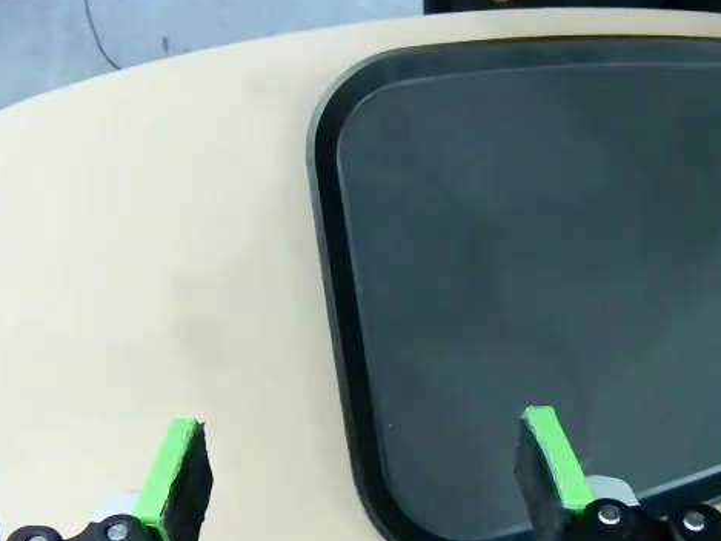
The camera's distance to the spot at pixel <372, 232> comes out to 27.2cm.
In camera coordinates, the spot at pixel <571, 234> has a depth of 27.0cm.
The spot at pixel <621, 112> lies at roughly 28.3cm from the camera.
